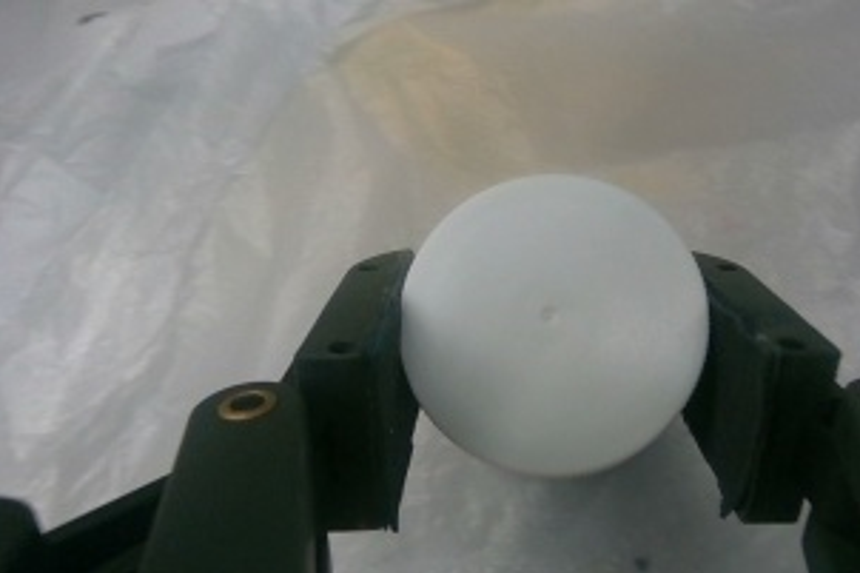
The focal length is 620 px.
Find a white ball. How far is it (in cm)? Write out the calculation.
Location: (553, 326)
Edge pixels: (402, 324), (707, 324)
Apparent size = 707 - 402 = 305 px
Actual size ≈ 4.3 cm
Depth = focal length * actual size / apparent size = 620 * 4.3 / 305 = 8.7 cm
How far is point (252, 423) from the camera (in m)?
0.072
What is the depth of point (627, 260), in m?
0.085
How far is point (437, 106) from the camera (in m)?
0.199
